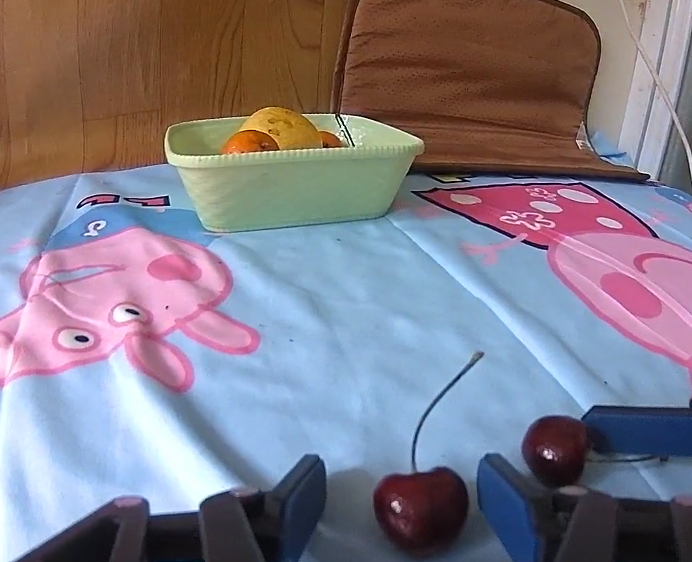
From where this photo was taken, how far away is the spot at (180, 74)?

527 mm

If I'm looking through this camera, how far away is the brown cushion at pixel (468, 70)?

607 mm

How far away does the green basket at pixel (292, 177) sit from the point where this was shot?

322 mm

